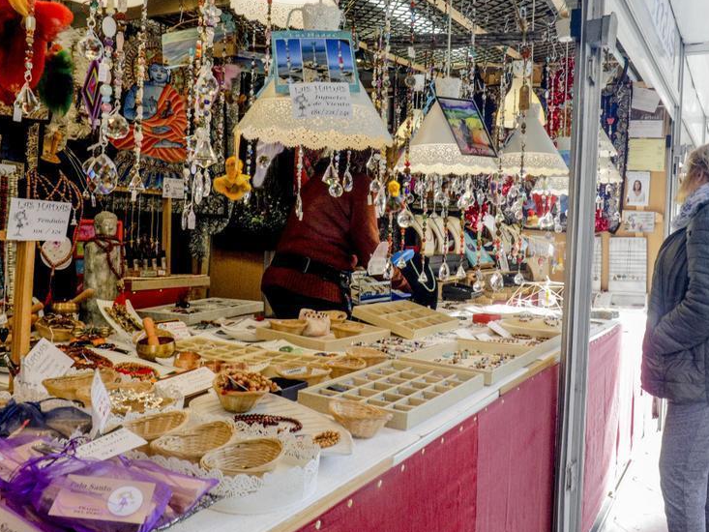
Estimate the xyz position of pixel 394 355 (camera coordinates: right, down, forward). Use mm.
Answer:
(140, 321, 2447)

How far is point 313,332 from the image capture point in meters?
2.69

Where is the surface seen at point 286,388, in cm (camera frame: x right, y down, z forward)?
(-19, 34, 187)

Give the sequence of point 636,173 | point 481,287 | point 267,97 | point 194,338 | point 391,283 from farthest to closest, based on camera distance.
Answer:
point 636,173 > point 391,283 > point 481,287 > point 194,338 > point 267,97

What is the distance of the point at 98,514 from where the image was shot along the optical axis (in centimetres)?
86

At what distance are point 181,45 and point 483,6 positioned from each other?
2687 mm

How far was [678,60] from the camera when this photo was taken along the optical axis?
14.9 feet

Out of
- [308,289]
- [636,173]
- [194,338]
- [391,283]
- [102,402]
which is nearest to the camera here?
[102,402]

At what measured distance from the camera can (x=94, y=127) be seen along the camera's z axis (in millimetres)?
1656

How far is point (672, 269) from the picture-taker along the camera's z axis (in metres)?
2.61

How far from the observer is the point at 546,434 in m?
2.56

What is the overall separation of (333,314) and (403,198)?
2.01 feet

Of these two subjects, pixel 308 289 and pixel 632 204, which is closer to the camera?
pixel 308 289

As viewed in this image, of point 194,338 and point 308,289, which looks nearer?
point 194,338

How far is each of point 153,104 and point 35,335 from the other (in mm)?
1496

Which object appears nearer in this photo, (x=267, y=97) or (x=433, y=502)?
(x=433, y=502)

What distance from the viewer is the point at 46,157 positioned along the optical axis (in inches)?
143

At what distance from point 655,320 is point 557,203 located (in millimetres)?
2213

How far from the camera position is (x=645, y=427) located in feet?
16.1

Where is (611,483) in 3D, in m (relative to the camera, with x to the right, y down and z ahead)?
(1.37, 1.16, 3.70)

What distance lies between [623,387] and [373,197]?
2.11m

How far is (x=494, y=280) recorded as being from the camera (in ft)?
13.4

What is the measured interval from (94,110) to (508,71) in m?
2.34
